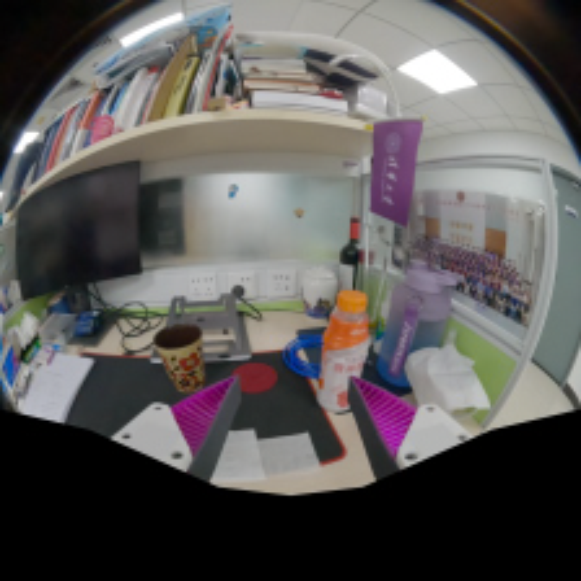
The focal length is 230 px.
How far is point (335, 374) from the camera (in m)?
0.296
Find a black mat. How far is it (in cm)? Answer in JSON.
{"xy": [247, 411], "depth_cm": 33.5}
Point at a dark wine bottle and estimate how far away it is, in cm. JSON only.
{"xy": [354, 258], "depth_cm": 61.7}
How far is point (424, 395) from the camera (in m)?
0.261
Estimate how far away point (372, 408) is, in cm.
9.9
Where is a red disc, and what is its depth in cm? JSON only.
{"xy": [258, 379], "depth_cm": 41.4}
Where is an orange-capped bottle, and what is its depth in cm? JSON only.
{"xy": [343, 346], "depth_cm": 27.6}
